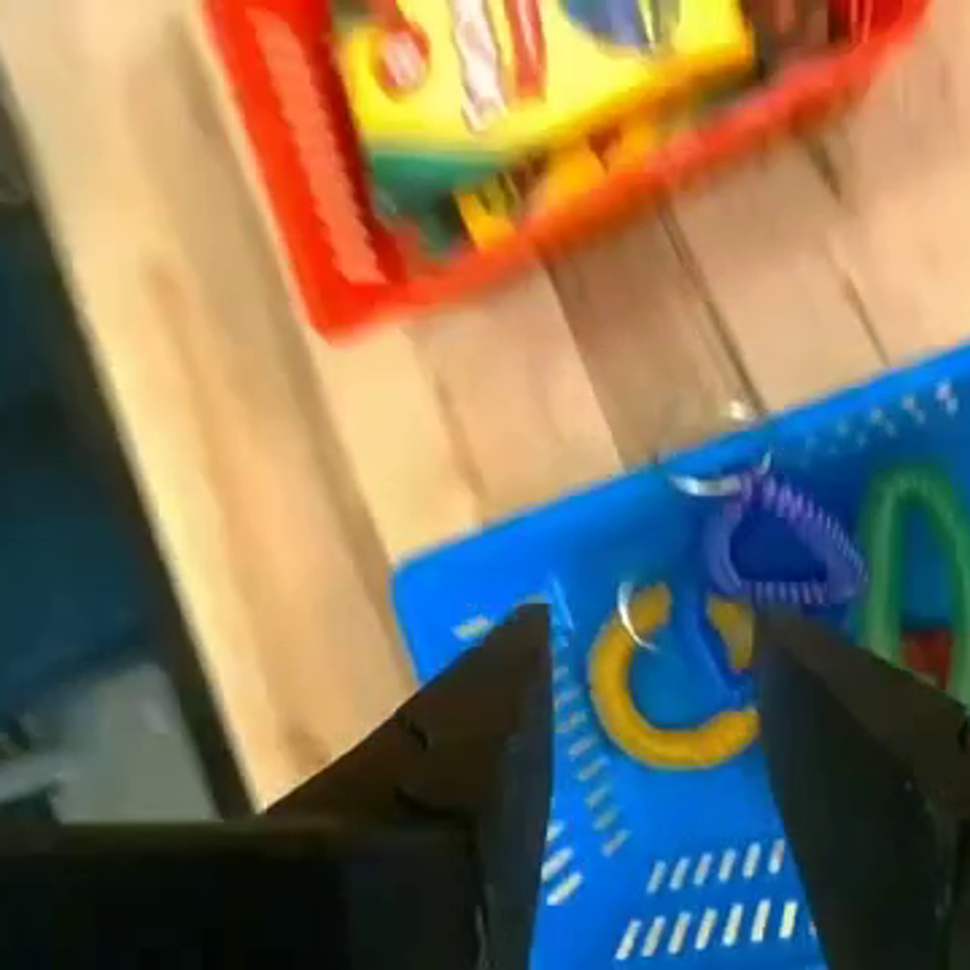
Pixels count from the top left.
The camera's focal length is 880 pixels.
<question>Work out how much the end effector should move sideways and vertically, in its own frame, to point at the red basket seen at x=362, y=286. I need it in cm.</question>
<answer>In the gripper's own frame, pointing the fingers straight at the red basket seen at x=362, y=286 calls for a shift of 7.0 centimeters to the left and 2.5 centimeters up.</answer>
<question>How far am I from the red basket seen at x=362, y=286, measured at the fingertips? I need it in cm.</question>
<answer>Right now, the red basket seen at x=362, y=286 is 15.6 centimeters from the gripper tips.</answer>
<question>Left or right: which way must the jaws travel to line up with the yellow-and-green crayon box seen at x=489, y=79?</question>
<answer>The side of the gripper that the yellow-and-green crayon box seen at x=489, y=79 is on is the left.</answer>
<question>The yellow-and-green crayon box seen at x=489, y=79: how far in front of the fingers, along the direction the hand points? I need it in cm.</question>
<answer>Along the tool axis, the yellow-and-green crayon box seen at x=489, y=79 sits beyond the tool tip by 13.3 centimeters.</answer>
